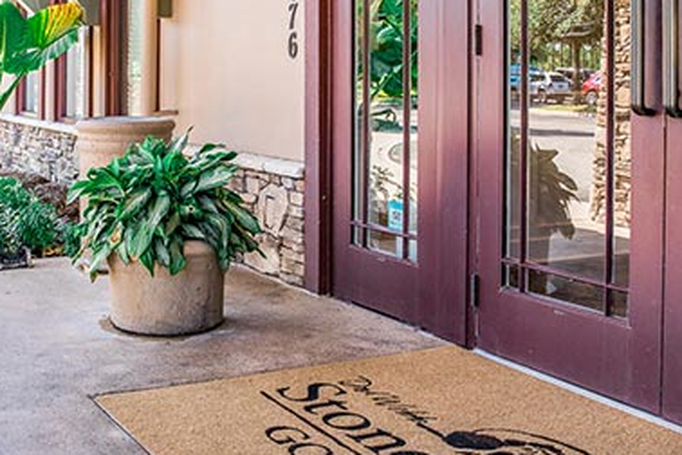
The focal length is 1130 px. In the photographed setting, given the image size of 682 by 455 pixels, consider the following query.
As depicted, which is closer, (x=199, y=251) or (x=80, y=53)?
(x=199, y=251)

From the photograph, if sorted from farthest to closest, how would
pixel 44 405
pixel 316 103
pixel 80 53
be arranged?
1. pixel 80 53
2. pixel 316 103
3. pixel 44 405

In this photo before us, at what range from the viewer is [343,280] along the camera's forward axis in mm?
5796

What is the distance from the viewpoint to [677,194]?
3.76m

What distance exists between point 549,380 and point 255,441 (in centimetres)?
127

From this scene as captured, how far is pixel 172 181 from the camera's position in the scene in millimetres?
4966

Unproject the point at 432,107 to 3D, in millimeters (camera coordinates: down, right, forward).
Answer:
(-523, 394, 4964)

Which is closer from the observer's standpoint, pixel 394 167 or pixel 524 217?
pixel 524 217

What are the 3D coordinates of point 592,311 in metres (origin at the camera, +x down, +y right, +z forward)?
(0.30, 0.91, 4.19)

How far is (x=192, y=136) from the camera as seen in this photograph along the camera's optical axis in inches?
285

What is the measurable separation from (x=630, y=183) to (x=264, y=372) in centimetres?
155

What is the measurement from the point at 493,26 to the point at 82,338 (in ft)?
7.28

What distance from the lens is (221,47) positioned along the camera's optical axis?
689 cm

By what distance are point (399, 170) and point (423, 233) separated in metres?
0.38

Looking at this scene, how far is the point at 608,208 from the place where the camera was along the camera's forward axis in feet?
13.3

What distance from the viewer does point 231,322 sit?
17.4 feet

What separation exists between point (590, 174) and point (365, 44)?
169 cm

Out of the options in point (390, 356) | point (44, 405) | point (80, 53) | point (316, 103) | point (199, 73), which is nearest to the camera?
point (44, 405)

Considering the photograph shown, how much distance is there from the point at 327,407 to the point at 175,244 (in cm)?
123

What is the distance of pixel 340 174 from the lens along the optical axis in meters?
5.73

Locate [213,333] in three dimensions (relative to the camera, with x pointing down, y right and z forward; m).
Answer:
(0.48, -0.57, 5.09)

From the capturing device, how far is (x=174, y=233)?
16.2 ft
